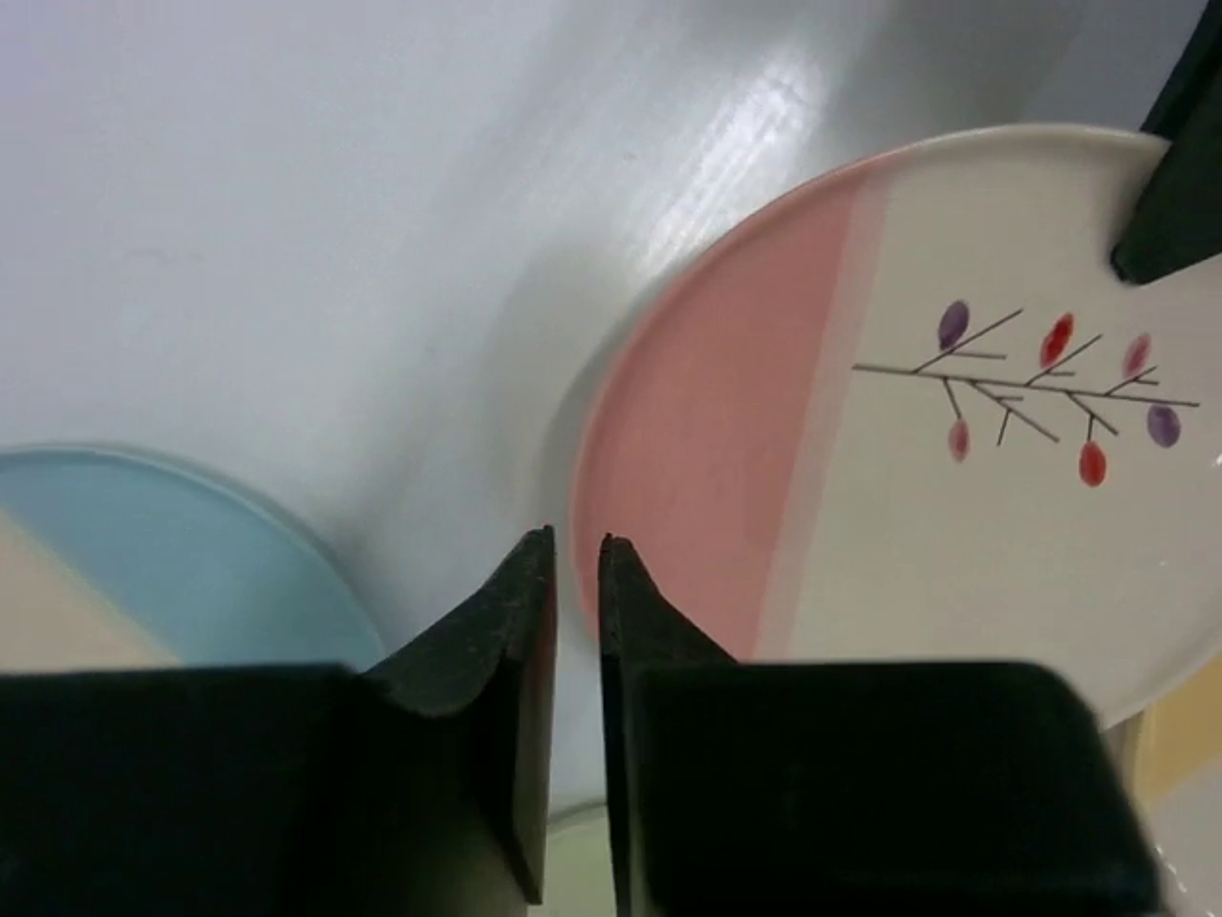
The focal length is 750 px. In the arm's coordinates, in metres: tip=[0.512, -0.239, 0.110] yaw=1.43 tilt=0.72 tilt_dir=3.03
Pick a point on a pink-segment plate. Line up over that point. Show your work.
Pink-segment plate: pixel (898, 430)
Going straight down, the gripper lands at: (596, 503)
Error right in the picture ~ 0.081 m
Error up in the picture ~ 0.018 m
Picture right, in the arm's axes = (cos(yaw), sin(yaw)) = (cos(1.43), sin(1.43)) = (0.140, 0.990)
Picture up, in the arm's axes = (-sin(yaw), cos(yaw)) = (-0.990, 0.140)
Move = error right * picture right + error up * picture up = 0.081 * (0.140, 0.990) + 0.018 * (-0.990, 0.140) = (-0.006, 0.083) m
New position = tip + move = (0.512, -0.239) + (-0.006, 0.083) = (0.506, -0.156) m
Distance to move = sqrt((-0.006)**2 + 0.083**2) = 0.083 m
Lined up already (within 0.02 m)? 0.083 >= 0.02, so no
